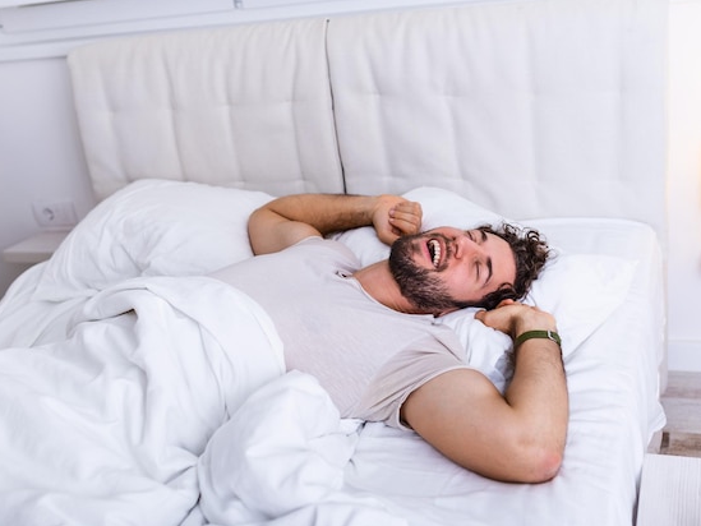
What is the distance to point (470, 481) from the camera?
1211mm

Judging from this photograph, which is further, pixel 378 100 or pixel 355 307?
pixel 378 100

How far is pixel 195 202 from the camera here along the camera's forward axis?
2.03 meters

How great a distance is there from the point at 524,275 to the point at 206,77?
112 cm

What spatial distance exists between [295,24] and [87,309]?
3.39ft

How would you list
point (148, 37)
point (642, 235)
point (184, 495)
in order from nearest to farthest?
point (184, 495)
point (642, 235)
point (148, 37)

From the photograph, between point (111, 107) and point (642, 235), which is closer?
point (642, 235)

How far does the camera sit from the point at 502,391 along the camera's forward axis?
1421 millimetres

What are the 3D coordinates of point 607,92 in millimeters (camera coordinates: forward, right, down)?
(1837, 626, -416)

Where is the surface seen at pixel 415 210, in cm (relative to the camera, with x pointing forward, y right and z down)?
(183, 16, -13)

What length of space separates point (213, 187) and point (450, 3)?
2.74ft

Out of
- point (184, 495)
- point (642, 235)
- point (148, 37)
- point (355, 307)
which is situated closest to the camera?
point (184, 495)

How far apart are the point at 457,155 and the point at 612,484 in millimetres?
1066

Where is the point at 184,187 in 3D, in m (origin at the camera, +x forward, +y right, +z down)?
(2.14, -0.48, -0.22)

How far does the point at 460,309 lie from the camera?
1.61m

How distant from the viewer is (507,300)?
5.10 ft

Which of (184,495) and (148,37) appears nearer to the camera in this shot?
(184,495)

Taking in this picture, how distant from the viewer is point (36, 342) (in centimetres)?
177

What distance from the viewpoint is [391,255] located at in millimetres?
1618

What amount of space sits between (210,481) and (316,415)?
0.66 feet

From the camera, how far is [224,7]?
7.44ft

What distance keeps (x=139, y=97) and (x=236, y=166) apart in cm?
37

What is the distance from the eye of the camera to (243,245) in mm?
1939
